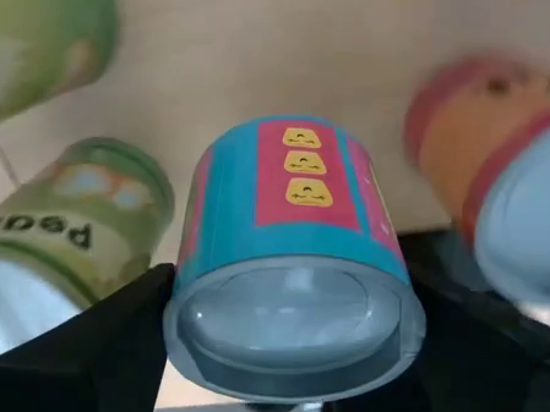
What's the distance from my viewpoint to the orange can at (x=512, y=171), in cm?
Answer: 11.2 centimeters.
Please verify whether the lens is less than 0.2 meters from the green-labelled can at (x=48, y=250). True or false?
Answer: True.
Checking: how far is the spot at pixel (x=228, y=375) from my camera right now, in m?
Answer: 0.102 meters.
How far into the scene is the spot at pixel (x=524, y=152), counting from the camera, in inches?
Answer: 4.3 inches.
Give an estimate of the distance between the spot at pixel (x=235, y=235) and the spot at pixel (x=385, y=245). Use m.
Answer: 0.031 meters.
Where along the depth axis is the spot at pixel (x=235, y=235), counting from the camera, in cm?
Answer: 8.1 centimeters.
